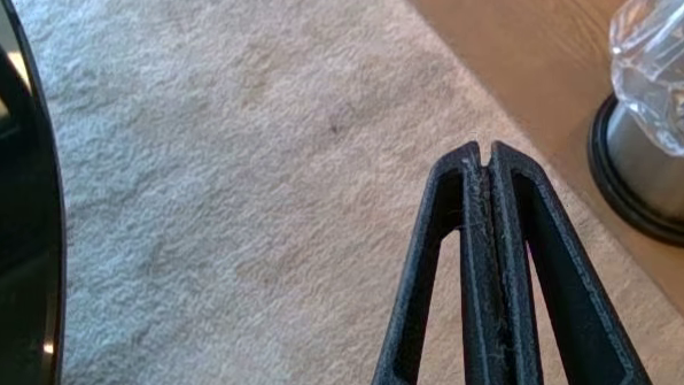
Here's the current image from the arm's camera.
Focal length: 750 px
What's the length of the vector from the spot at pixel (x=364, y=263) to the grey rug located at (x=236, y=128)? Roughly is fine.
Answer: The distance separating the spot at pixel (x=364, y=263) and the grey rug located at (x=236, y=128) is roughly 23 cm.
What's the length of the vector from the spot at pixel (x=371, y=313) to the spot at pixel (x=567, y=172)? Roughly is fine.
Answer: The distance of the spot at pixel (x=371, y=313) from the spot at pixel (x=567, y=172) is about 29 cm.
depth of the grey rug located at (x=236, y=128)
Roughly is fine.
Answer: The grey rug located at (x=236, y=128) has a depth from the camera of 90 cm.
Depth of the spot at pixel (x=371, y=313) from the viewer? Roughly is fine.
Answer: The spot at pixel (x=371, y=313) is at a depth of 79 cm.
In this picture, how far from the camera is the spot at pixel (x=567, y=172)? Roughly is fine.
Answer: Looking through the camera, the spot at pixel (x=567, y=172) is about 86 cm away.
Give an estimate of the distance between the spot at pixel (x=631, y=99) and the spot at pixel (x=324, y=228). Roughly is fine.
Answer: The Euclidean distance from the spot at pixel (x=631, y=99) to the spot at pixel (x=324, y=228) measures 36 cm.
